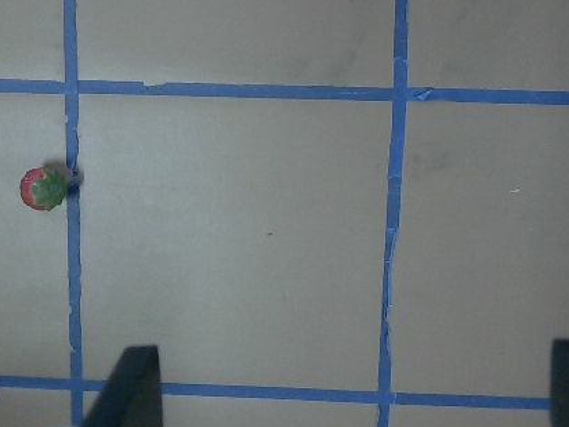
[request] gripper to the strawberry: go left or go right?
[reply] Left
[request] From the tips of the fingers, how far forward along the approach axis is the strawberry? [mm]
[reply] 295 mm
